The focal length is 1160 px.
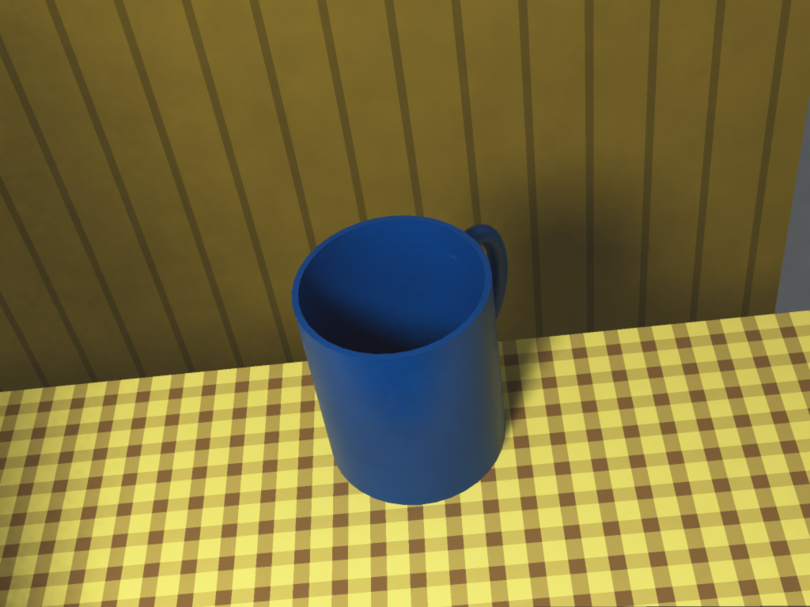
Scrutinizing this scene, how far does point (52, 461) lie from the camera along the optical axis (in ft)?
2.034

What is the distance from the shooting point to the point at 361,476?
57.1 cm

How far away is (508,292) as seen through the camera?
1075 millimetres

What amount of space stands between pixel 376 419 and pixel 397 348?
9.9 cm

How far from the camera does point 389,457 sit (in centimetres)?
54.7

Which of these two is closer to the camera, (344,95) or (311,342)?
(311,342)

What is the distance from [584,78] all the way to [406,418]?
0.466m

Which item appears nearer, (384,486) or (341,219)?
(384,486)

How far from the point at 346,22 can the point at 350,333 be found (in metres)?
0.349

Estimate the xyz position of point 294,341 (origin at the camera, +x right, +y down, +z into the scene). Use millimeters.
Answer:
(-106, 37, 1114)

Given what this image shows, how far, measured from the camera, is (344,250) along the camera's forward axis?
0.560m

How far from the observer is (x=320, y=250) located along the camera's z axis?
0.548 meters

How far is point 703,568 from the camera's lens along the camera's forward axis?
0.532 meters

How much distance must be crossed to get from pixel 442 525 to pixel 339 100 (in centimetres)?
44.6

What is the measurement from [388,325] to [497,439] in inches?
3.28

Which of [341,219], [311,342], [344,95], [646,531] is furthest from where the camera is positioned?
[341,219]

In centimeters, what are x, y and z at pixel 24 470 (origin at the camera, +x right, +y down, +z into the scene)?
(-20.2, 8.9, 61.8)

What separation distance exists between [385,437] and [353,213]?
19.08 inches

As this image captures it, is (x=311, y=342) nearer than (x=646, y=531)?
Yes

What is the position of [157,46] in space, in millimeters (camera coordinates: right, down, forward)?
(-186, -193, 874)

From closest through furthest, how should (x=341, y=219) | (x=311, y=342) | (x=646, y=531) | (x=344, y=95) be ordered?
(x=311, y=342) < (x=646, y=531) < (x=344, y=95) < (x=341, y=219)

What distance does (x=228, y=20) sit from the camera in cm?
86.0

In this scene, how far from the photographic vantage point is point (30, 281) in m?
1.046
